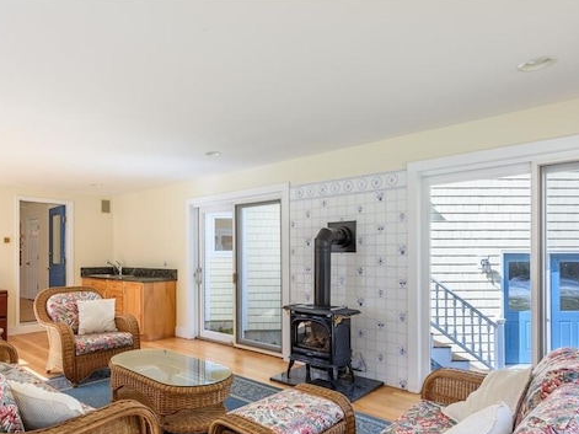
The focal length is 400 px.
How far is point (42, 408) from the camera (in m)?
1.605
